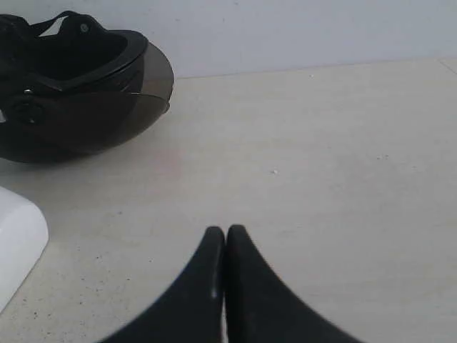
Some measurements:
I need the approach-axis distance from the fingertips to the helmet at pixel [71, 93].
About 25 centimeters.

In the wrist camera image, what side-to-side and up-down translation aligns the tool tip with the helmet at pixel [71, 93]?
15 centimeters left and 1 centimeter up.

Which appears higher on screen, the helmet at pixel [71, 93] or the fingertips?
The helmet at pixel [71, 93] is higher in the image.

